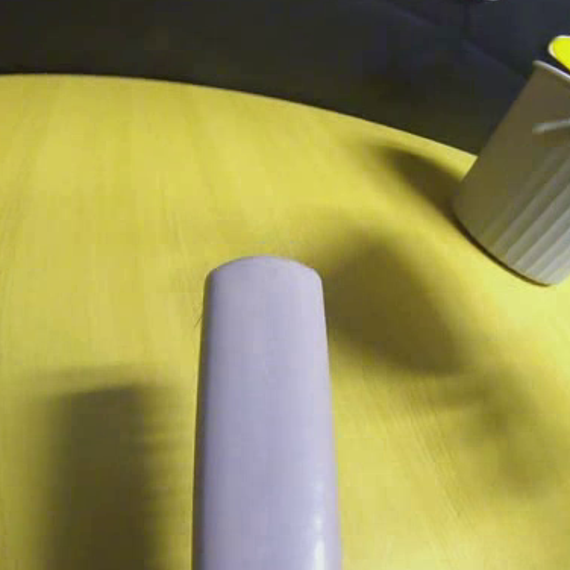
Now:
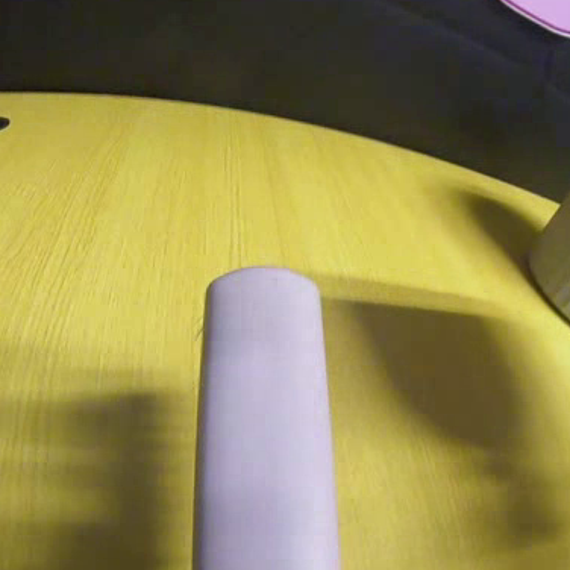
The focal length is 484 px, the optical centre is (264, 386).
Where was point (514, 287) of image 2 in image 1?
[442, 233]
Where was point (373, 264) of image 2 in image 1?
[308, 225]
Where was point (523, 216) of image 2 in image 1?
[443, 166]
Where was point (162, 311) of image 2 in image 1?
[103, 283]
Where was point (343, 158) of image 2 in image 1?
[262, 123]
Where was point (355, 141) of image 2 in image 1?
[272, 106]
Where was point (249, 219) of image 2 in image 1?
[176, 186]
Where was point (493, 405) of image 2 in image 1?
[437, 352]
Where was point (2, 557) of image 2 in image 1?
out of view
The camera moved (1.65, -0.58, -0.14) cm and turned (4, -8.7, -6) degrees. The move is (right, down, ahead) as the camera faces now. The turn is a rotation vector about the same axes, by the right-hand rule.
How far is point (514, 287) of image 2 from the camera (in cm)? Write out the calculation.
In image 1: (442, 233)
Lens distortion: too large to triangulate
Depth by eye ≈ 45.9 cm
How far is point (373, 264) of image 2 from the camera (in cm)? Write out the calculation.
In image 1: (308, 225)
Lens distortion: too large to triangulate
Depth by eye ≈ 40.8 cm
